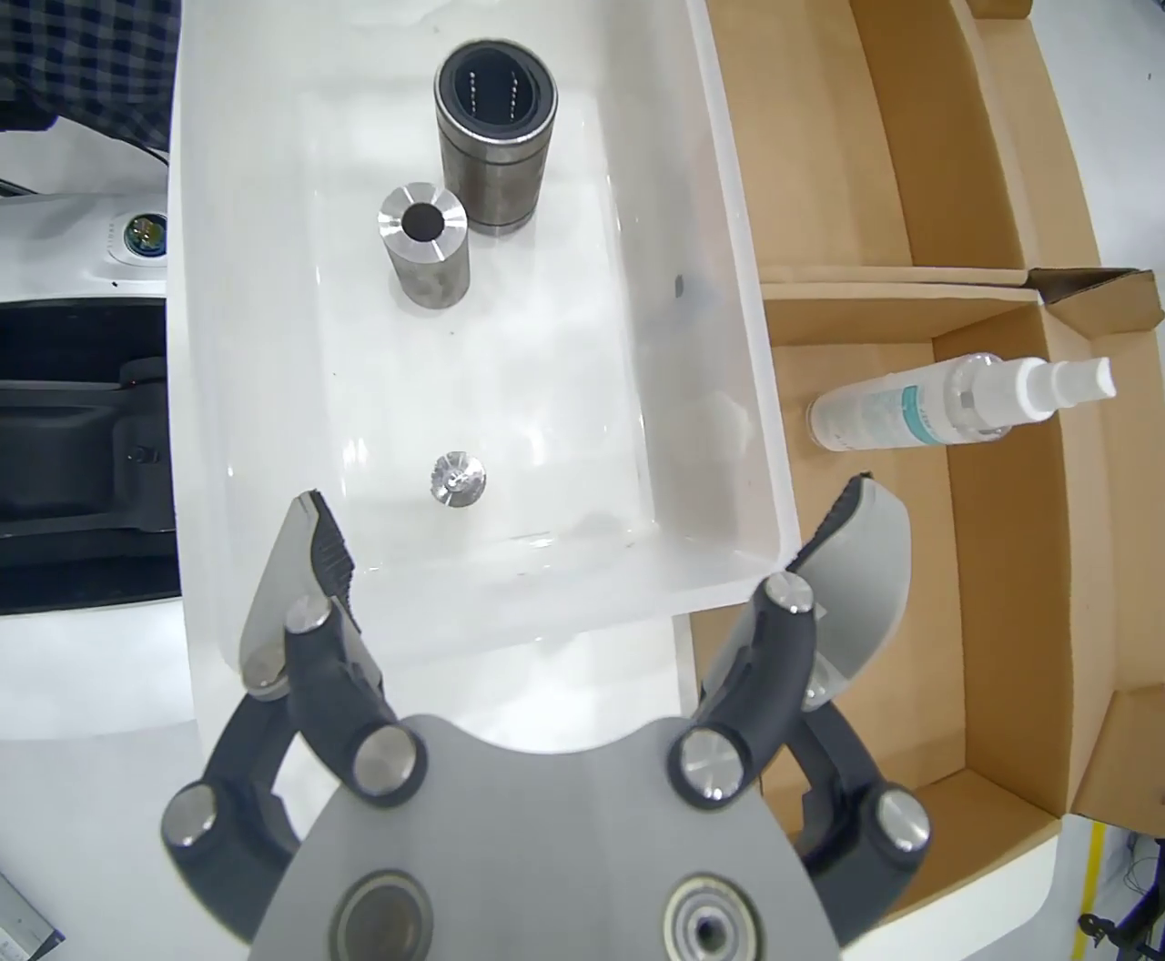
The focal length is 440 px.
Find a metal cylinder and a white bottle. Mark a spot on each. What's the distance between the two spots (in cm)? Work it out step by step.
Metal cylinder: at (495, 95), depth ≈ 18.4 cm
White bottle: at (972, 399), depth ≈ 17.2 cm
Offset across the image ≈ 24.4 cm
Depth offset = 18.4 - 17.2 = 1.2 cm
Straight-line distance = sqrt(offset across the image^2 + depth offset^2) = sqrt(24.4^2 + 1.2^2) = 24.4 cm
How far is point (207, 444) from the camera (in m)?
0.136
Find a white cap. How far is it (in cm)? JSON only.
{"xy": [1029, 389], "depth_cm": 15.6}
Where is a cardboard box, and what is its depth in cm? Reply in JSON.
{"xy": [1013, 699], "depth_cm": 25.4}
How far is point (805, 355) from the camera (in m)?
0.269
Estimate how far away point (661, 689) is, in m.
0.249
